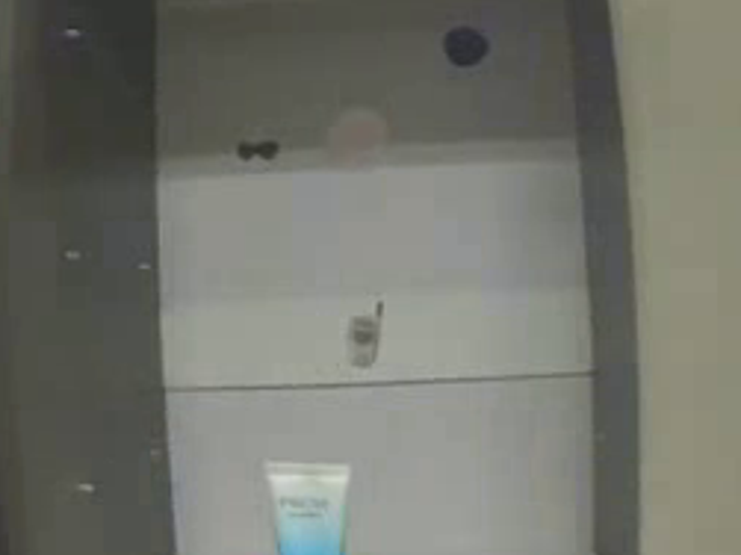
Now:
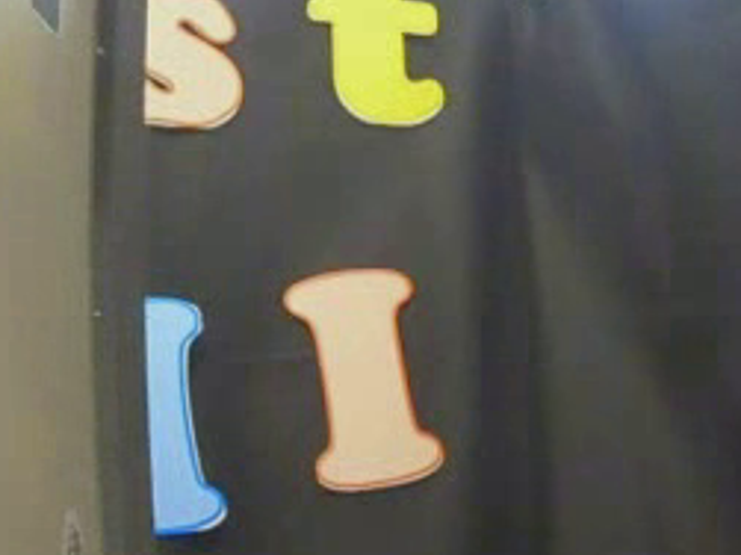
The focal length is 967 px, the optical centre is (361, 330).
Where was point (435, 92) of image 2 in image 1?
out of view
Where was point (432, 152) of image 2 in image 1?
out of view
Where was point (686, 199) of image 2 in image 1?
out of view
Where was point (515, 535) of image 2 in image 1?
out of view
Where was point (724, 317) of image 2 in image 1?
out of view
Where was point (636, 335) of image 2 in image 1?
out of view
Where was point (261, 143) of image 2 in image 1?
hidden
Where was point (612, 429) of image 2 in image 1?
out of view
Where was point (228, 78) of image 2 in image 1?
hidden
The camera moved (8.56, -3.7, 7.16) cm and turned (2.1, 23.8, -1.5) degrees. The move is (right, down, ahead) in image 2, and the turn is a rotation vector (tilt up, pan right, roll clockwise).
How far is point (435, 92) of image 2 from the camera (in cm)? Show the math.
In image 1: out of view, so can't triangulate
Depth by eye ≈ 144.3 cm
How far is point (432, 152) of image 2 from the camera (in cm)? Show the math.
In image 1: out of view, so can't triangulate
Depth by eye ≈ 141.3 cm
